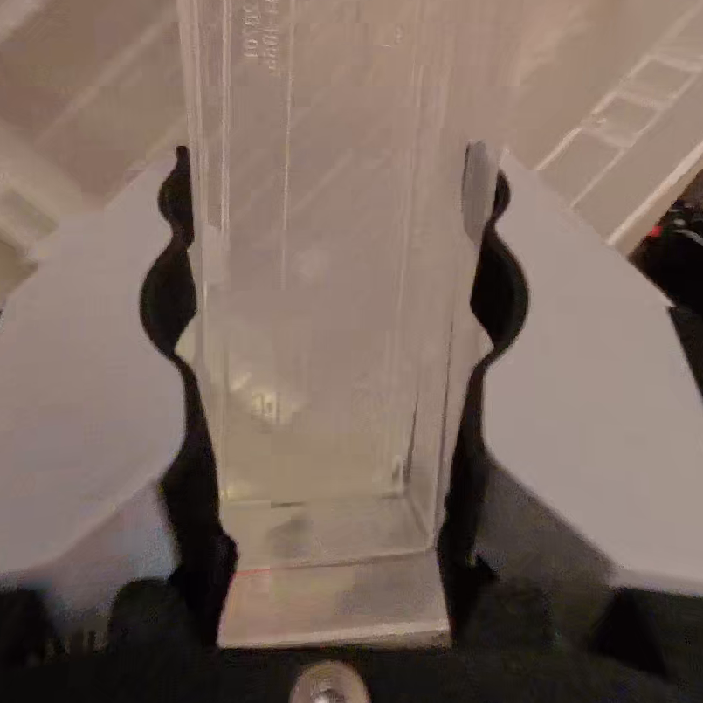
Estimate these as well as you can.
the surface at x=614, y=475 camera depth	2.9 in.
the surface at x=581, y=413 to the surface at x=542, y=505 straight line	0.5 in.
farther from viewpoint the surface at x=244, y=36 vs the surface at x=684, y=134	The surface at x=684, y=134.
the surface at x=581, y=413-to-surface at x=655, y=244 depth gap	52.3 in.
